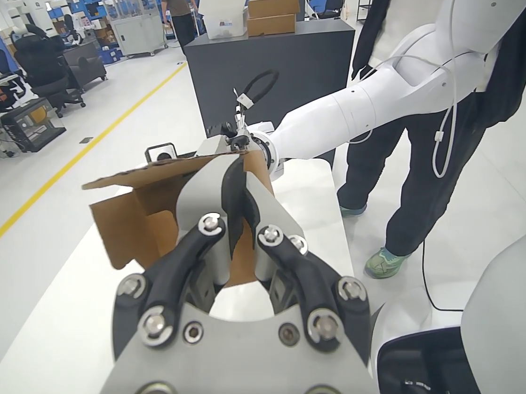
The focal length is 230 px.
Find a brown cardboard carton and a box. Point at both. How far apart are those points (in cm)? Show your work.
Brown cardboard carton: pixel (274, 5), depth: about 91.2 cm
Box: pixel (280, 24), depth: about 94.8 cm
Difference across the image: about 6.6 cm
Depth difference = 94.8 - 91.2 = 3.6 cm
Total distance = sqrt(difference across the image^2 + depth difference^2) = sqrt(6.6^2 + 3.6^2) = 7.5 cm
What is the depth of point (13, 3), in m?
2.83
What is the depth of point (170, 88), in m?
3.32
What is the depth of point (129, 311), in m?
0.07
